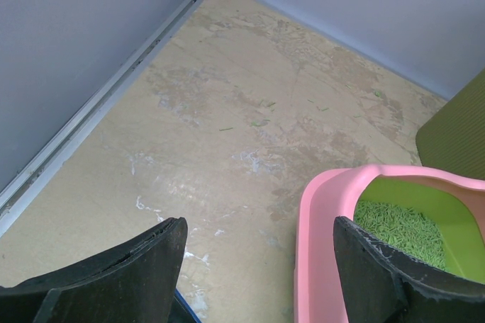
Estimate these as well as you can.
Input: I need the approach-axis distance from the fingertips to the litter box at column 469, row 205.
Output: 6.2 inches
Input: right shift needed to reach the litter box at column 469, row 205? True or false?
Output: true
